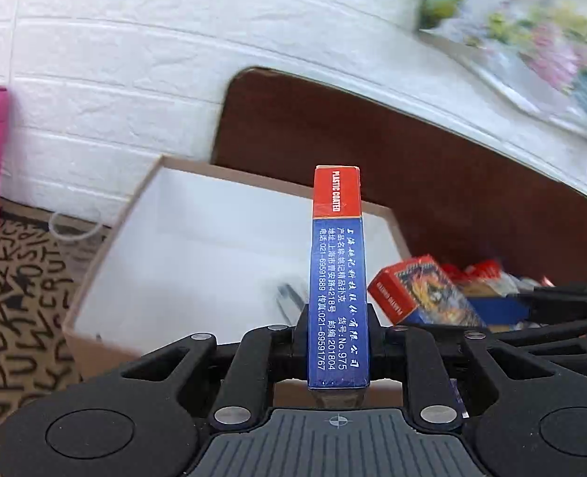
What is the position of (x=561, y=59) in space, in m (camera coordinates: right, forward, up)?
(0.334, 0.304, 0.231)

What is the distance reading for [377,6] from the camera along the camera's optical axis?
1.055 ft

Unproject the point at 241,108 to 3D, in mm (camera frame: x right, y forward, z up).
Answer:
(-61, 379, 147)

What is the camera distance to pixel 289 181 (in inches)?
17.23

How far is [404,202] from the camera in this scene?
1.512ft

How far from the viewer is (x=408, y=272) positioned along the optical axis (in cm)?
18.8

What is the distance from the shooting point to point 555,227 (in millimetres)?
499

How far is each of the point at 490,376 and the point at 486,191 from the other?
0.46 m

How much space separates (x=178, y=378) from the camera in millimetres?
74

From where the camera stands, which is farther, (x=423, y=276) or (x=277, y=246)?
(x=277, y=246)

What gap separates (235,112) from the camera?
382mm

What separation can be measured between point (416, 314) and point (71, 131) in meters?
0.46

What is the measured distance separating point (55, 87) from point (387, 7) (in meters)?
0.42

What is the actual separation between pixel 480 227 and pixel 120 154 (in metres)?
0.54

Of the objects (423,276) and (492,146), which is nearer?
(423,276)

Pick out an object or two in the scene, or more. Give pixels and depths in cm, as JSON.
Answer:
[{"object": "dark brown board", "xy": [415, 174], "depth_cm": 43.6}, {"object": "white-lined cardboard container", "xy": [209, 249], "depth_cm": 48.0}]

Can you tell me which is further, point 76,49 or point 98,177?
point 98,177

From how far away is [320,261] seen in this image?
11.6 centimetres
